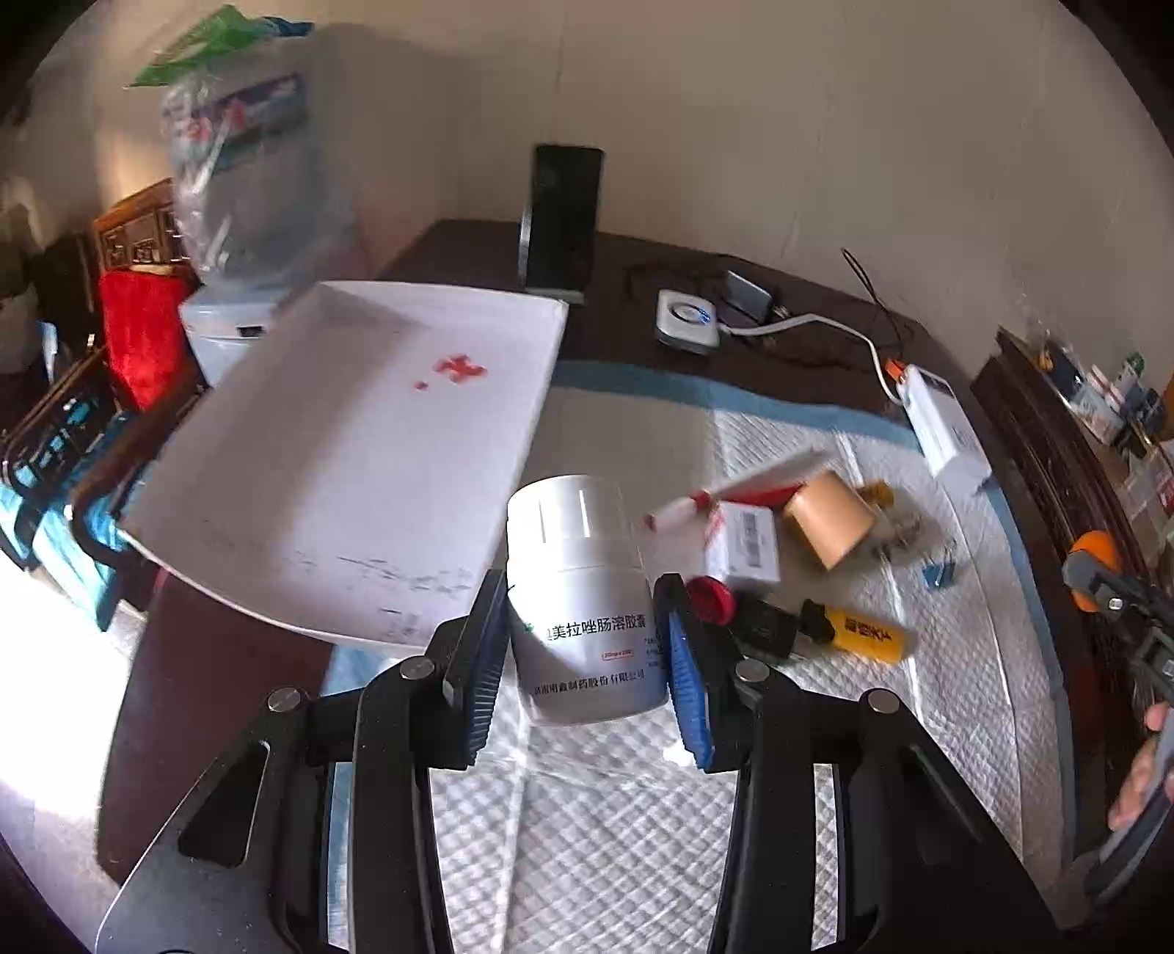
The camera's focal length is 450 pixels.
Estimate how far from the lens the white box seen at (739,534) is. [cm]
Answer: 23.8 cm.
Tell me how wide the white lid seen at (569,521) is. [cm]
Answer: 3.1 cm.
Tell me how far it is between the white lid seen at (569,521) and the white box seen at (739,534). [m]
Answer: 0.159 m.
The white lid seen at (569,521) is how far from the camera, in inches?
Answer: 4.3 in.
